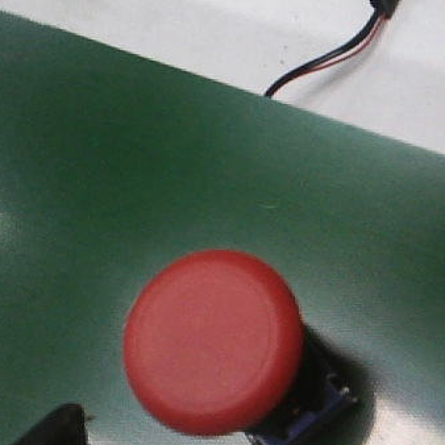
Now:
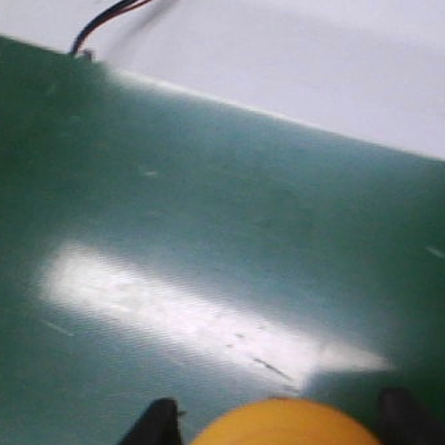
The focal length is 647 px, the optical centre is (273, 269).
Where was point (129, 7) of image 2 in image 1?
[316, 67]
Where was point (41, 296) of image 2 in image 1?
hidden
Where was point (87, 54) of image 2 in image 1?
[269, 109]
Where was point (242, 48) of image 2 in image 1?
[426, 113]
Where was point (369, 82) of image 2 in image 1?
out of view
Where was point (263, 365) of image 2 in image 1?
out of view
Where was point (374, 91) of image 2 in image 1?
out of view
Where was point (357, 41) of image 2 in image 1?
out of view
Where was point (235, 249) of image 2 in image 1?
[437, 311]
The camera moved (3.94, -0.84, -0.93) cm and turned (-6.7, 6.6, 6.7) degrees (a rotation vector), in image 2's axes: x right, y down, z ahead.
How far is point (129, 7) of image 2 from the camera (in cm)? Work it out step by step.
Match in image 1: (316, 67)
Lens distortion: small
Without the rotation = (316, 67) rotated by (6.7, -6.6, -6.7) degrees = (212, -19)
Disparity in x = 212 − 129 = 83 px
Pixels from centre = 212 − 273 = -61 px
Depth = (focal length × move right − pixels from centre × move ahead) / disparity = (647 × 3.94 − (-61) × (-0.93)) / 83 = (2549.18 − 56.73) / 83 = 2492.45 / 83 = 30.0 cm
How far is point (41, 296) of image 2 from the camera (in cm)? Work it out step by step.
Match in image 1: hidden, so can't triangulate
Estimated depth ≈ 21.7 cm
